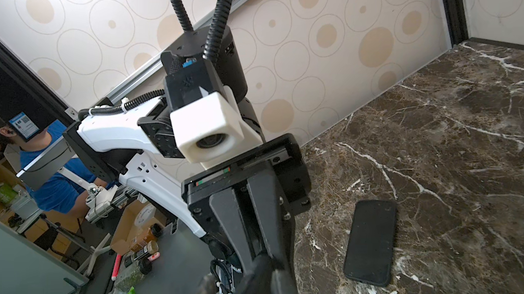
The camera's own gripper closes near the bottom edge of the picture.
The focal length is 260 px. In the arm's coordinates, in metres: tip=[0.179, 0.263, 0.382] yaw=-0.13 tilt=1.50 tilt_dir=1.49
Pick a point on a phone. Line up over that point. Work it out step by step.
Phone: pixel (368, 259)
Spot straight below the gripper: (242, 286)
Error right in the image ≈ 0.024 m
Error up in the image ≈ 0.215 m
Image right, in the arm's axes = (cos(yaw), sin(yaw)) = (cos(-0.13), sin(-0.13)) = (0.992, -0.130)
Image up, in the arm's axes = (-sin(yaw), cos(yaw)) = (0.130, 0.992)
Move = error right * image right + error up * image up = 0.024 * (0.992, -0.130) + 0.215 * (0.130, 0.992) = (0.052, 0.210) m
Goal = tip + move = (0.179, 0.263) + (0.052, 0.210) = (0.231, 0.473) m
Distance to move = sqrt(0.052^2 + 0.210^2) = 0.216 m
Lined up before moving (within 0.02 m)? 0.216 >= 0.02, so no
